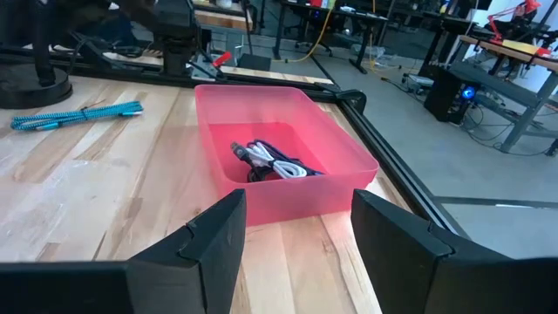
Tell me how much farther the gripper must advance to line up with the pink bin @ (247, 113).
0.41 m
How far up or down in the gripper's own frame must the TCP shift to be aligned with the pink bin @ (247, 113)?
0.05 m down
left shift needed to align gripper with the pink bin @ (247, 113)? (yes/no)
Yes
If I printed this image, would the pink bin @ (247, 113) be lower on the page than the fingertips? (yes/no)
No
